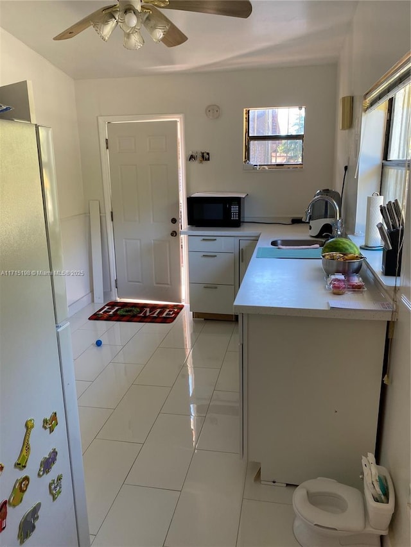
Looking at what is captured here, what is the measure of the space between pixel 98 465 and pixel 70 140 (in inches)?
129

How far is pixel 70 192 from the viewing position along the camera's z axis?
13.7 feet

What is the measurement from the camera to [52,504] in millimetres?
1273

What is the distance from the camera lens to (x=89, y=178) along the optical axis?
4414 millimetres

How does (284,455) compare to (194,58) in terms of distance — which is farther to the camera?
(194,58)

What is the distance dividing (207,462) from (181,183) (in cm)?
293

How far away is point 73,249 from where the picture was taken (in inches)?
167

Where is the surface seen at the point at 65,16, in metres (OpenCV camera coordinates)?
(-1.01, -1.86, 2.96)

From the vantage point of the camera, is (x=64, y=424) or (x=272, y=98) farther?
(x=272, y=98)

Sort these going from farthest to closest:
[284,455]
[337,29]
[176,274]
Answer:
[176,274] → [337,29] → [284,455]

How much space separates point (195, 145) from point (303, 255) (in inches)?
78.7

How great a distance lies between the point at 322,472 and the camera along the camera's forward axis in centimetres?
184

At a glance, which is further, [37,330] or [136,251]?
[136,251]

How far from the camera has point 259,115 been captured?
4004mm

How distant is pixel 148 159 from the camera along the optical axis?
4258 mm

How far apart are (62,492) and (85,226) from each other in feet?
11.4

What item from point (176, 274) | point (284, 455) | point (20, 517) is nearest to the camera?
point (20, 517)

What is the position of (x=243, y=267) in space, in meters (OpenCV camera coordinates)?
(0.34, -0.06, 3.70)

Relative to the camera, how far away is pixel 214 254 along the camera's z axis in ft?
12.3

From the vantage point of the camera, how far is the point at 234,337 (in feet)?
11.8

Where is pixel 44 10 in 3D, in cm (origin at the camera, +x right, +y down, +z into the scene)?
(-113, -185, 287)

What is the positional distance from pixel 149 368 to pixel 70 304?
60.6 inches

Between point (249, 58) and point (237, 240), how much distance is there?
1625 millimetres
